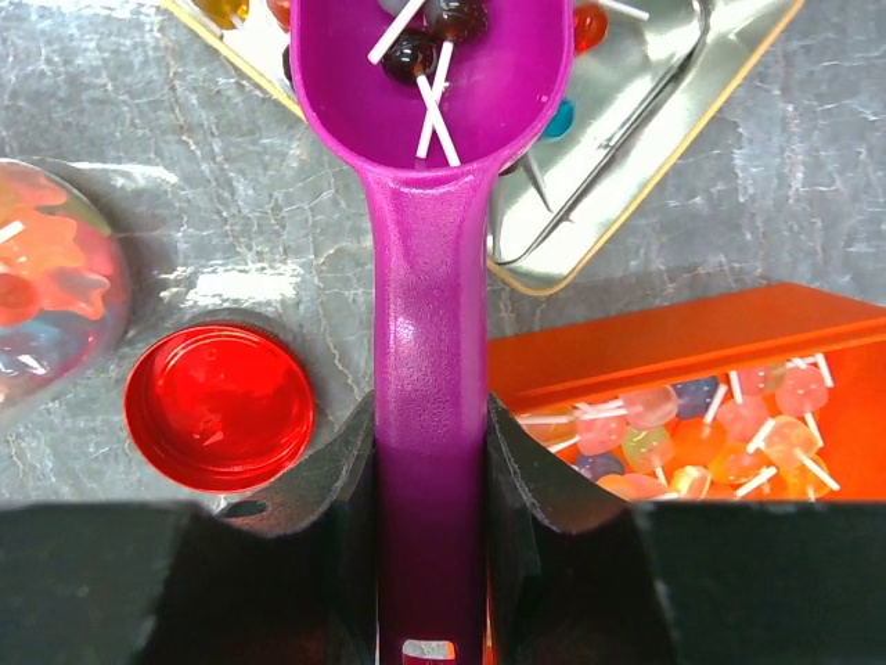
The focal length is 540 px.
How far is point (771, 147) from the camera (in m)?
0.20
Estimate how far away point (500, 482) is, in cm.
8.9
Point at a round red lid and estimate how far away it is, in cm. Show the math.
Pixel: (216, 395)
Endpoints: (125, 408), (313, 408)
Apparent span = 313 − 125 = 188 px
Real span ≈ 6.5 cm
Distance from the camera = focal length × real span / apparent span = 540 × 6.5 / 188 = 18.7 cm
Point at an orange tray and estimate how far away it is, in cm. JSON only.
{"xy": [595, 360], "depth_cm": 18.3}
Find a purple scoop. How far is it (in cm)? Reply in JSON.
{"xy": [508, 76], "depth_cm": 12.3}
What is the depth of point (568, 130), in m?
0.19
